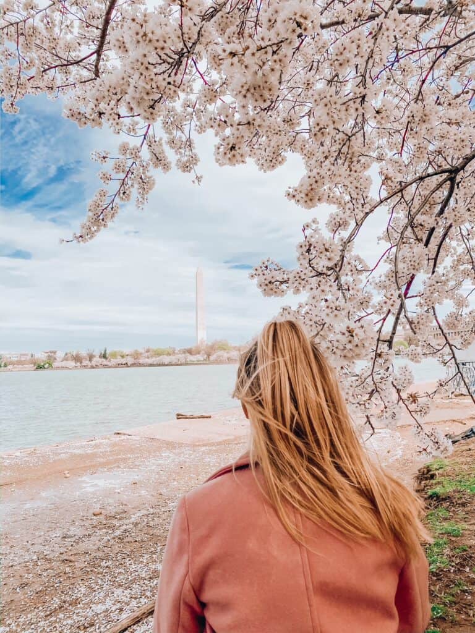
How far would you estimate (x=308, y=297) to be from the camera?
72.3 inches

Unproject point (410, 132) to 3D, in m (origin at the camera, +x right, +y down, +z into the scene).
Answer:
(0.99, -1.06, 2.38)

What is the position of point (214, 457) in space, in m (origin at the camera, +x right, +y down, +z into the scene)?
(-0.38, 2.38, 6.95)

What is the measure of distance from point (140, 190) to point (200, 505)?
2810 millimetres

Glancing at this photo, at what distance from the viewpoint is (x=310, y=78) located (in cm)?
230

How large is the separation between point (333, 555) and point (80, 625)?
7.25 feet

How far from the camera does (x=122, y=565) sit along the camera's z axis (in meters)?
2.96

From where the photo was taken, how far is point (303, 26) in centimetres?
151

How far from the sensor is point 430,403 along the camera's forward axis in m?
2.61

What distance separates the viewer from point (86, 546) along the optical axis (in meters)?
3.37

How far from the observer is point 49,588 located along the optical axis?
272cm

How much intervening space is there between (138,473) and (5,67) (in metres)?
5.07

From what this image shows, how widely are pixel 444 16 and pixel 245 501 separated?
3036 millimetres

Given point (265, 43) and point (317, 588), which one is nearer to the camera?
point (317, 588)

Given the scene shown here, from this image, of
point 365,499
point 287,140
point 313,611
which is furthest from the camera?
point 287,140

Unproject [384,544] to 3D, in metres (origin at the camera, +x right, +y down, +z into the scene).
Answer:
(0.30, 0.47, 0.84)

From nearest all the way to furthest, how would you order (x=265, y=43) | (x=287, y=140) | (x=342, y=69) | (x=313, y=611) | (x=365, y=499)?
1. (x=313, y=611)
2. (x=365, y=499)
3. (x=265, y=43)
4. (x=342, y=69)
5. (x=287, y=140)

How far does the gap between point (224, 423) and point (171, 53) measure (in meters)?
10.2

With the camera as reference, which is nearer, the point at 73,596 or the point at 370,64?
the point at 370,64

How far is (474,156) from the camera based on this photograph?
7.11 feet

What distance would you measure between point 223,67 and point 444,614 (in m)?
2.70

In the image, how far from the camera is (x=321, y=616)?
0.74m

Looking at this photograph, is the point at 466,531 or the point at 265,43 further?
the point at 466,531
